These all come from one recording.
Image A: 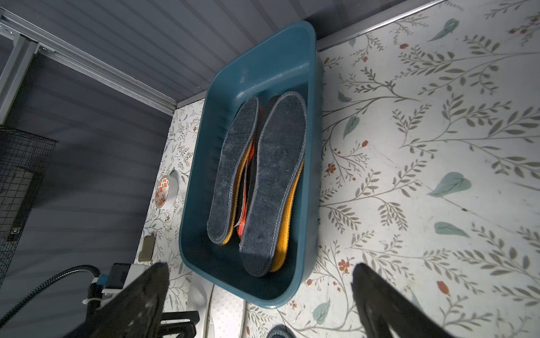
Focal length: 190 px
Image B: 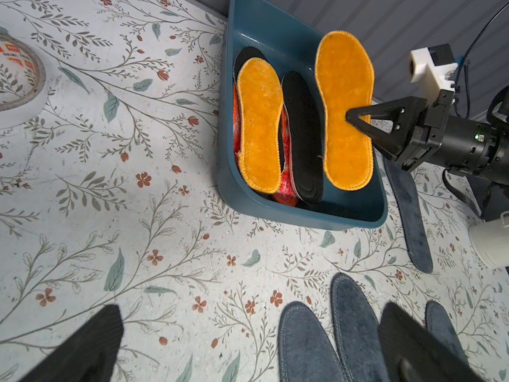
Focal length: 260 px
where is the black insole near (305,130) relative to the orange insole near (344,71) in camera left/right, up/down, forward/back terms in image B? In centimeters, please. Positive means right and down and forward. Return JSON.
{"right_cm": -4.7, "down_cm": 7.2, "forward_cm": 4.0}
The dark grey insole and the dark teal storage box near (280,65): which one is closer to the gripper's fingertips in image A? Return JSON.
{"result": "dark grey insole"}
